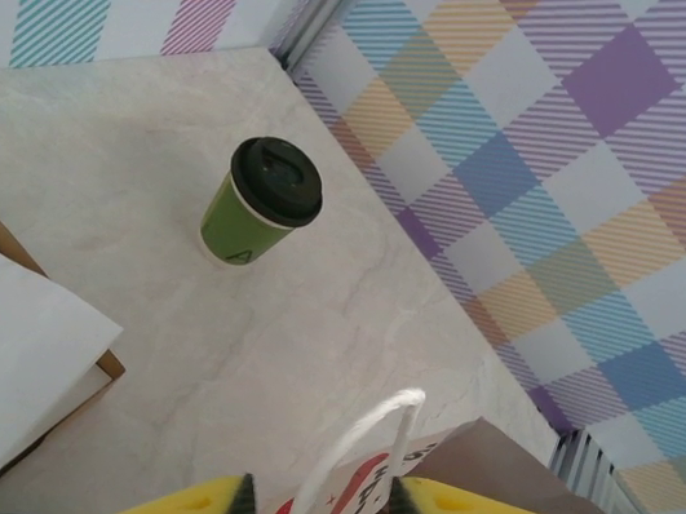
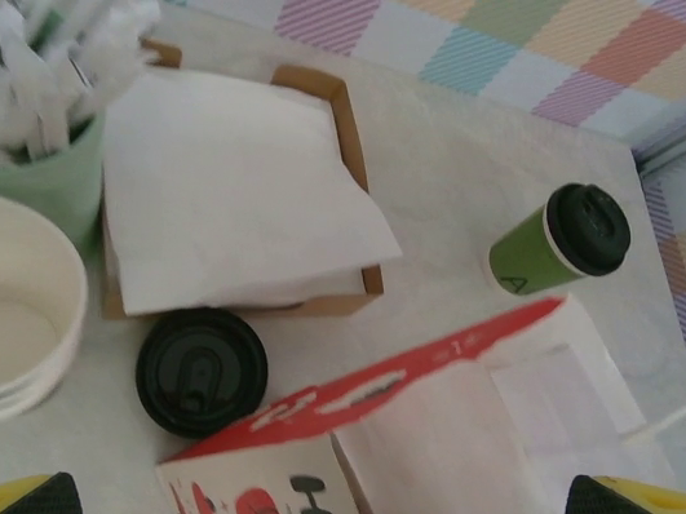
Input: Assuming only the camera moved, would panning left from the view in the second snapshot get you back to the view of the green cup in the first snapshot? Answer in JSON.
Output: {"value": "no"}
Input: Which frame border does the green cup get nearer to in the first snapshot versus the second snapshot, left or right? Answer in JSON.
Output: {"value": "left"}
